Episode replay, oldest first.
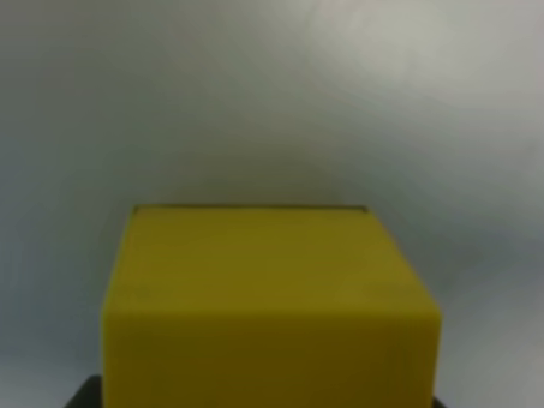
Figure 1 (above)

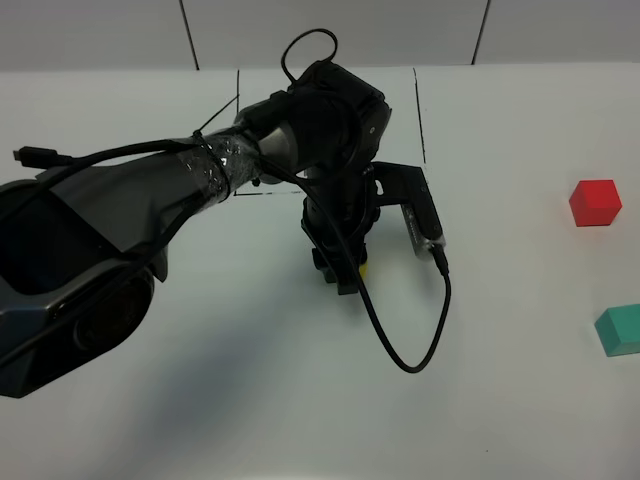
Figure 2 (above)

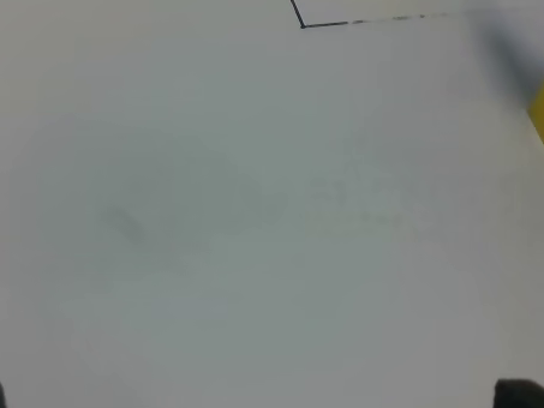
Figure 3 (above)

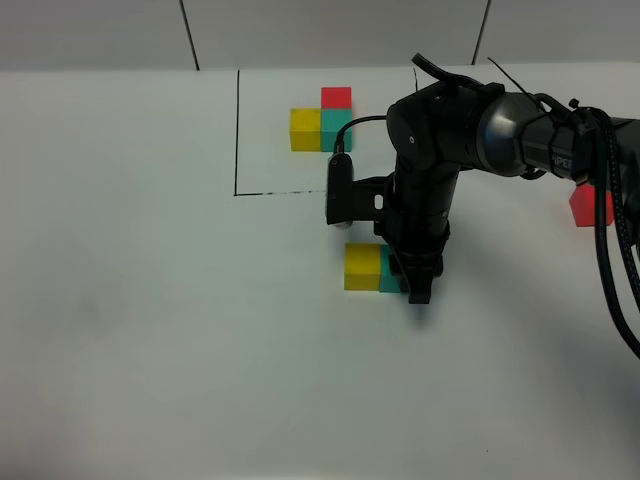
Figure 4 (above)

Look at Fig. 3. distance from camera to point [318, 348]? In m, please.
About 0.371 meters.
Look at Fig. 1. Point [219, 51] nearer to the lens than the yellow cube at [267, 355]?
No.
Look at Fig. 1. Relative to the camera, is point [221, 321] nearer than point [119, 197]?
Yes.
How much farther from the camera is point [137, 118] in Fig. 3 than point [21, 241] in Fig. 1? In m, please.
0.310 meters.
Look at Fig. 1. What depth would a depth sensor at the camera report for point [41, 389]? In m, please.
About 0.152 meters.
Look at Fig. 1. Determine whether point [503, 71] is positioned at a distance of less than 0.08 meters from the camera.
No.
